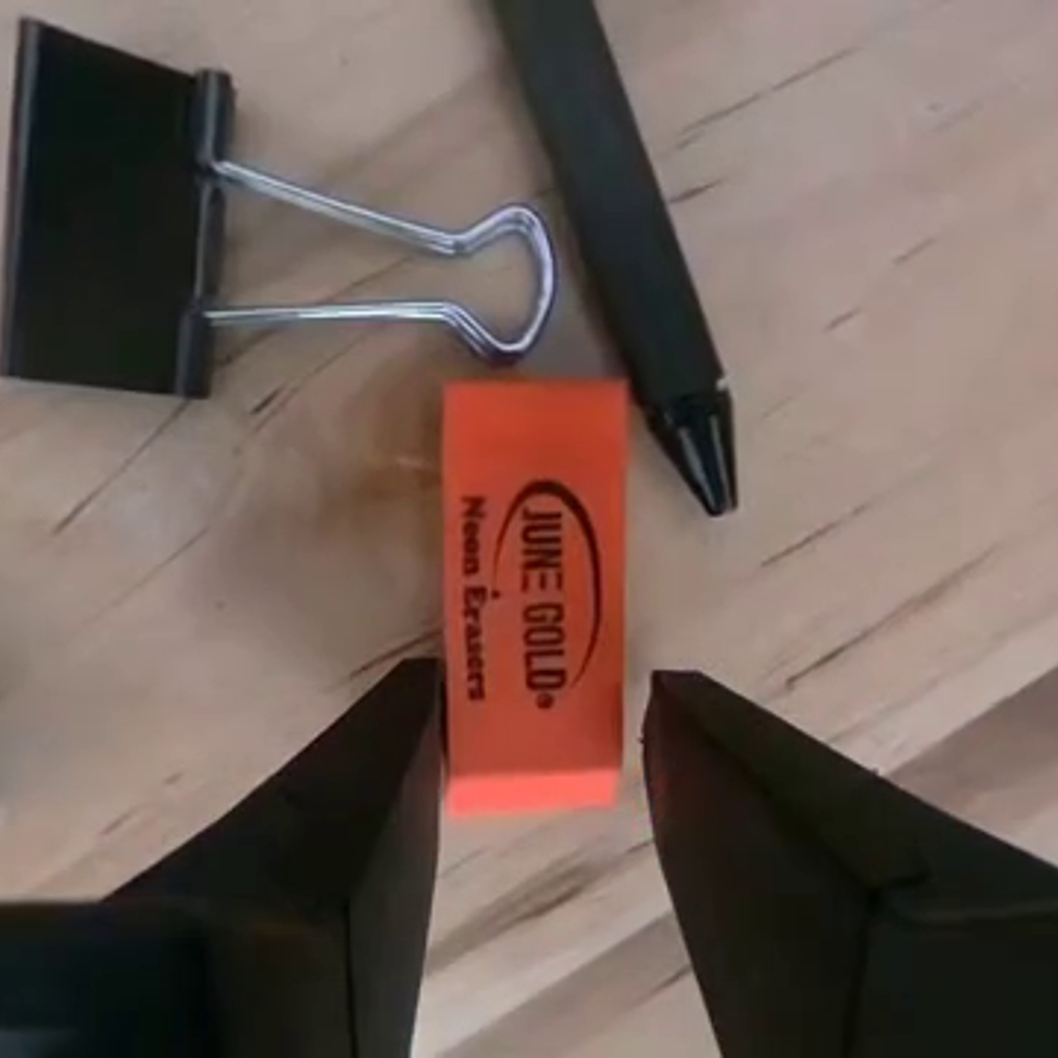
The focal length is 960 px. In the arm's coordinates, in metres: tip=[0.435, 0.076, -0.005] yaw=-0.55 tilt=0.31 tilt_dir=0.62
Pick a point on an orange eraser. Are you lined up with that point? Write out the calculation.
Orange eraser: at (533, 430)
Going straight down, the gripper lands at: (553, 690)
Error right in the image ≈ -0.005 m
Error up in the image ≈ 0.029 m
Image right, in the arm's axes = (cos(yaw), sin(yaw)) = (cos(-0.55), sin(-0.55)) = (0.853, -0.523)
Image up, in the arm's axes = (-sin(yaw), cos(yaw)) = (0.523, 0.853)
Move = error right × image right + error up × image up = -0.005 × (0.853, -0.523) + 0.029 × (0.523, 0.853) = (0.011, 0.027) m
Goal = tip + move = (0.435, 0.076) + (0.011, 0.027) = (0.446, 0.103) m
Length of the move = √(0.011² + 0.027²) = 0.029 m
Lined up (within 0.02 m)? 0.029 ≥ 0.02, so no
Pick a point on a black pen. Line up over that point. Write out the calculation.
Black pen: at (556, 48)
Going straight down, the gripper lands at: (553, 690)
Error right in the image ≈ -0.002 m
Error up in the image ≈ 0.067 m
Image right, in the arm's axes = (cos(yaw), sin(yaw)) = (cos(-0.55), sin(-0.55)) = (0.853, -0.523)
Image up, in the arm's axes = (-sin(yaw), cos(yaw)) = (0.523, 0.853)
Move = error right × image right + error up × image up = -0.002 × (0.853, -0.523) + 0.067 × (0.523, 0.853) = (0.033, 0.058) m
Goal = tip + move = (0.435, 0.076) + (0.033, 0.058) = (0.468, 0.134) m
Length of the move = √(0.033² + 0.058²) = 0.067 m
Lined up already (within 0.02 m)? 0.067 ≥ 0.02, so no
